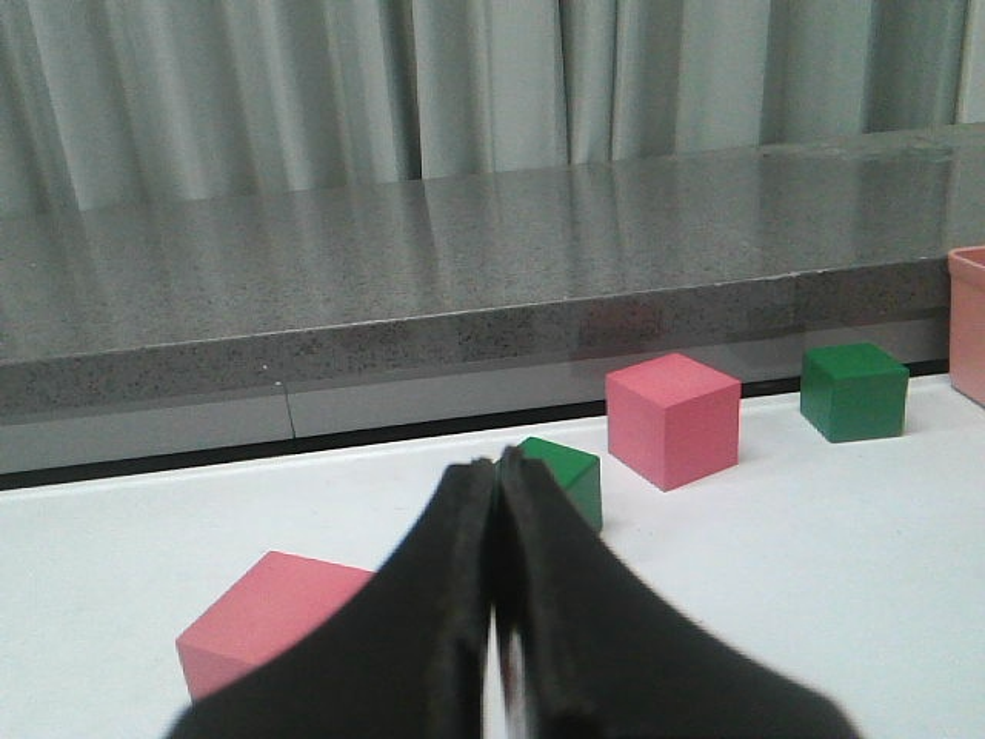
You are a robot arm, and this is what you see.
A grasp on the pink cube at [671, 404] requires a jaw opening of about 8.2 centimetres.
The range from the camera to the pink cube at [671, 404] is 45.4 centimetres.
Seen from the camera, the green cube at [853, 385] lies at a depth of 49.0 centimetres.
